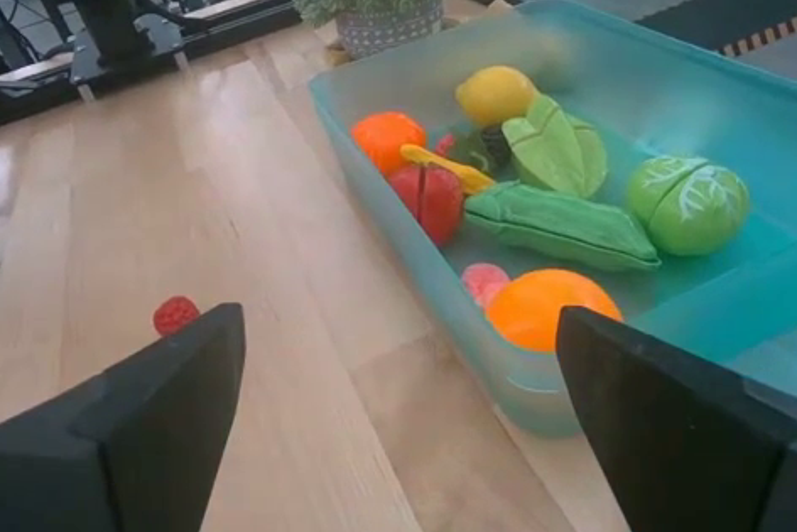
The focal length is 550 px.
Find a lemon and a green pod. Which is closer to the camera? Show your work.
Lemon: pixel (495, 95), depth ≈ 35.7 cm
Green pod: pixel (547, 222), depth ≈ 27.1 cm
Comparison: 27.1 < 35.7
Closer to the camera: green pod
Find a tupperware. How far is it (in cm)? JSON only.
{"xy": [780, 306], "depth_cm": 21.0}
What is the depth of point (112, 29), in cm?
58.8
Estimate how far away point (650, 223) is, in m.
0.252
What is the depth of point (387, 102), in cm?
37.6
